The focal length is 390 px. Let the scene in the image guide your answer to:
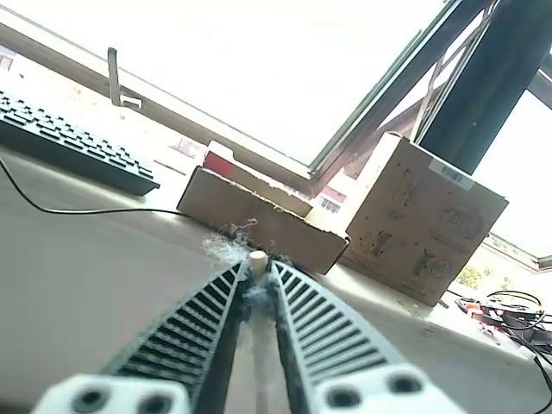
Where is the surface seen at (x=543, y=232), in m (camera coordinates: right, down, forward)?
(0.851, 0.081, 1.239)

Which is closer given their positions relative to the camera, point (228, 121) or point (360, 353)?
point (360, 353)

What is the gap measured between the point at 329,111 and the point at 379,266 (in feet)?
1.167

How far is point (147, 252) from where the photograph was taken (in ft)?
1.336

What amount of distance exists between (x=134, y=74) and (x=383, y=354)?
0.754 m

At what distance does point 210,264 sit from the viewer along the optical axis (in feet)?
1.385

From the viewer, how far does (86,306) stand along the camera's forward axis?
41.5cm

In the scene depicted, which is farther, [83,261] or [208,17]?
[208,17]

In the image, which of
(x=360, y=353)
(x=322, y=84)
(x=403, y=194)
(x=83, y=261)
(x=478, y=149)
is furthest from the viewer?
(x=322, y=84)

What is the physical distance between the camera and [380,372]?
78 millimetres

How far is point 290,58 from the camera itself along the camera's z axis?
69.6 centimetres

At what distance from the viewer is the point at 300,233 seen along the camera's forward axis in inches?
16.32

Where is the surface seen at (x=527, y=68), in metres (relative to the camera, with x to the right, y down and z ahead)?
(0.374, -0.206, 0.579)

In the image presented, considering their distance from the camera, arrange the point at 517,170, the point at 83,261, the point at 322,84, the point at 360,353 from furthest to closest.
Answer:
the point at 517,170 > the point at 322,84 > the point at 83,261 > the point at 360,353

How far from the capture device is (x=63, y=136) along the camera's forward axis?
1.171ft

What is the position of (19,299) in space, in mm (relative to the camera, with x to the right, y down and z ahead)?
(-261, 94, 396)

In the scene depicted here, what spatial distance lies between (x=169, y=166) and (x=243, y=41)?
29.7 cm

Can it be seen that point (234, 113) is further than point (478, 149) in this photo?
Yes

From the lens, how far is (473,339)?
542mm

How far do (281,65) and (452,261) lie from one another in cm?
43.8

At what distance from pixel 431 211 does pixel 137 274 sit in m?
0.379

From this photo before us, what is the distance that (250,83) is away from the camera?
2.395 feet

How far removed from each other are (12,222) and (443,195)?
1.625 ft
